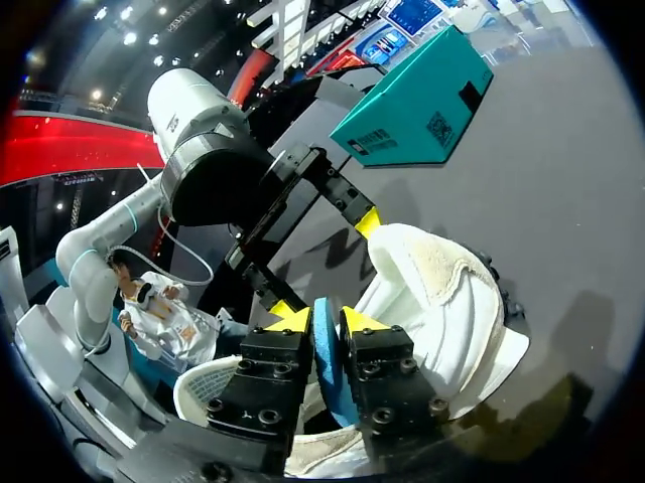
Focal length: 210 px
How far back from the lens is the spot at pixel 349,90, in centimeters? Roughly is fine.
around 61 cm
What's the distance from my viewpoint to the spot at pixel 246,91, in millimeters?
around 5041 mm
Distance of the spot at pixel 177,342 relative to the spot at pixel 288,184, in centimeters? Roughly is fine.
around 132 cm
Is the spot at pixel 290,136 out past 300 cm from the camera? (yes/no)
no
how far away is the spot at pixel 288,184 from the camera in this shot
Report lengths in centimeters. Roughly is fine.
around 16 cm
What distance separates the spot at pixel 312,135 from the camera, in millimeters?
around 2365 mm
